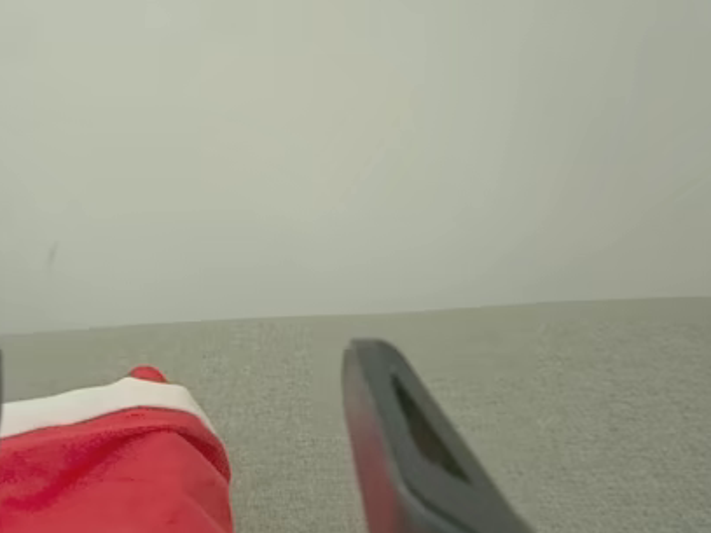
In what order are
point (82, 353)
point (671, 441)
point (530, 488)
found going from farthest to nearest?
point (82, 353) → point (671, 441) → point (530, 488)

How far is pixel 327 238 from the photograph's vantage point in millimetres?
675

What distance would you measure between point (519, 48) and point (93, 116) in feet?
1.015

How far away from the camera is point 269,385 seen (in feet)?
1.391

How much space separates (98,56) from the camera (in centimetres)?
61.5

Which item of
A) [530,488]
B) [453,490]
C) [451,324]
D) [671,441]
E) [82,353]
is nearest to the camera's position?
[453,490]

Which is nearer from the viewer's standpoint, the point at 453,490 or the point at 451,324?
the point at 453,490

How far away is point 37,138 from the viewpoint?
2.053 ft

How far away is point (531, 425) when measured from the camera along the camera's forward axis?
39.4 centimetres

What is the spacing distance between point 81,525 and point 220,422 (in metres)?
0.152

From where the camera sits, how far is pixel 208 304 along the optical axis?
26.77 inches

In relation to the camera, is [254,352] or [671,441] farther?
[254,352]

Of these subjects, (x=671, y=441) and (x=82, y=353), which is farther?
(x=82, y=353)

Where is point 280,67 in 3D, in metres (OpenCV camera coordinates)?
(-0.056, -0.143, 0.633)

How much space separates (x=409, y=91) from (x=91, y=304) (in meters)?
0.293

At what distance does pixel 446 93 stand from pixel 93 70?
0.256 metres

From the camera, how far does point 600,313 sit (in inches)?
21.35

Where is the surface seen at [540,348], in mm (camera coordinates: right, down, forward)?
(96, 44, 477)

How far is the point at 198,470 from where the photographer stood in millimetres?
260

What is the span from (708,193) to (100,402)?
1.818ft

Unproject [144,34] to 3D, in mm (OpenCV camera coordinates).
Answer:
(-152, -167, 614)

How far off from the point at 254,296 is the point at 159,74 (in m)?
0.184

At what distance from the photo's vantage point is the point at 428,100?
653 millimetres
